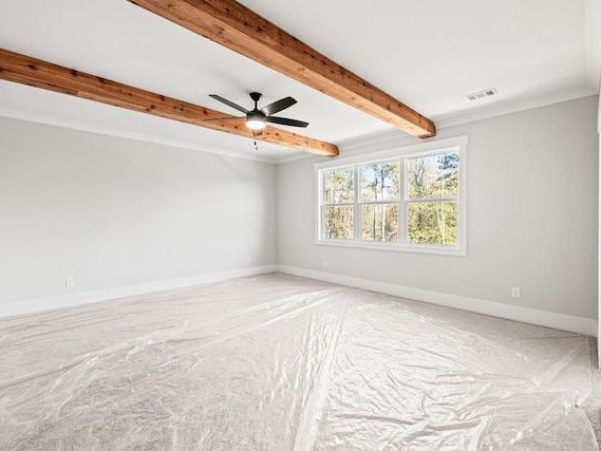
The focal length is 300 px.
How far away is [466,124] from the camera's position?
13.5 ft

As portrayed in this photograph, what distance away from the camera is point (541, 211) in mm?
3492

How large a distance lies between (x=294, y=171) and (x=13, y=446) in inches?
226

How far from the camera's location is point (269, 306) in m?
4.24

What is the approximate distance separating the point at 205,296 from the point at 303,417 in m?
3.31

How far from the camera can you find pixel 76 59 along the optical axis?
2660 millimetres

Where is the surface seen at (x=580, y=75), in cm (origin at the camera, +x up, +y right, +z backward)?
(149, 278, -296)

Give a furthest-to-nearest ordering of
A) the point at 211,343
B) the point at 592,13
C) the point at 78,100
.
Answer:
1. the point at 78,100
2. the point at 211,343
3. the point at 592,13

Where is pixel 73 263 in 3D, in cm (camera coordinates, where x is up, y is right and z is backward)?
(-56, -335, -435)

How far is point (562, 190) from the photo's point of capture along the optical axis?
3.35m

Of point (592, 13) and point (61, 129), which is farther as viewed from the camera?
point (61, 129)

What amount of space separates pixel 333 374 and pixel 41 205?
14.7 ft

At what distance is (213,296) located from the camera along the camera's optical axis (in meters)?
4.80

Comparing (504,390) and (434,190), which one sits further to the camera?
(434,190)

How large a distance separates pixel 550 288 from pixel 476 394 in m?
2.11

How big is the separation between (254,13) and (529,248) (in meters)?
3.86

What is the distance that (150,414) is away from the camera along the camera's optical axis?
1943mm

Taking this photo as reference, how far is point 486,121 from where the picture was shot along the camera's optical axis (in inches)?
154

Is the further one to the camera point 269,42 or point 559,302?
point 559,302

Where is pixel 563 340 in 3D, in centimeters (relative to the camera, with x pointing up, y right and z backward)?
(-118, 269, -305)

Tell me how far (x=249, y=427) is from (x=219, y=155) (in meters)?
5.18

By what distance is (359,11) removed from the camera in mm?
2054

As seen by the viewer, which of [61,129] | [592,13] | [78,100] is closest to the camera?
[592,13]
